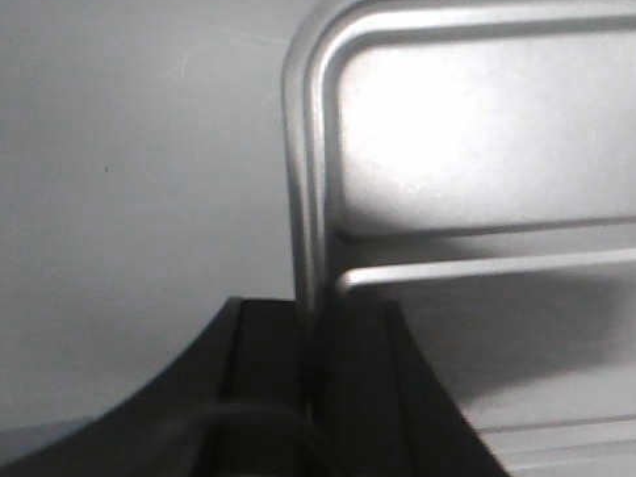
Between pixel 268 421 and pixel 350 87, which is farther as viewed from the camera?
pixel 350 87

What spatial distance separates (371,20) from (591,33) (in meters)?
0.04

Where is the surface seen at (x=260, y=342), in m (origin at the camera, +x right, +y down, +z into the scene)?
(-0.009, 0.017, 0.105)

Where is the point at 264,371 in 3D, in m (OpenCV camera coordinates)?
(-0.008, 0.020, 0.098)

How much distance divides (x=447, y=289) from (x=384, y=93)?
1.54 inches

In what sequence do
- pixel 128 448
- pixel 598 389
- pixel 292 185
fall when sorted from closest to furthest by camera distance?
pixel 128 448 < pixel 292 185 < pixel 598 389

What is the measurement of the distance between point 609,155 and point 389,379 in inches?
2.79

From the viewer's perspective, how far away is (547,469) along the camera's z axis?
0.15 meters

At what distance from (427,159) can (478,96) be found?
15mm

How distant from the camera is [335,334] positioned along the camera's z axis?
0.349 feet

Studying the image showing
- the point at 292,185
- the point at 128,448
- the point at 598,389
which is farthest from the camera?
the point at 598,389

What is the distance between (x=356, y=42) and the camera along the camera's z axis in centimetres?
11.4

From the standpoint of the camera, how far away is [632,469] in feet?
0.51

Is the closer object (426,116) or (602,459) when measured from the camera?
(426,116)

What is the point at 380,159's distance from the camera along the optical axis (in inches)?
4.90

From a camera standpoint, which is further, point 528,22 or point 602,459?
point 602,459

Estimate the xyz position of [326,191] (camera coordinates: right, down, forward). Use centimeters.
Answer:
(0.2, -0.9, 11.9)

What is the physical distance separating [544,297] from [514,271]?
11mm

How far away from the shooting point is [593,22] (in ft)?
0.40

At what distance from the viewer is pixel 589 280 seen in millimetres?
131

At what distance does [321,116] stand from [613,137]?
59 mm

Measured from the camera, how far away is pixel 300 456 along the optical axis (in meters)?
0.08

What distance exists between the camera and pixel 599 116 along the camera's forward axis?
12.8 cm
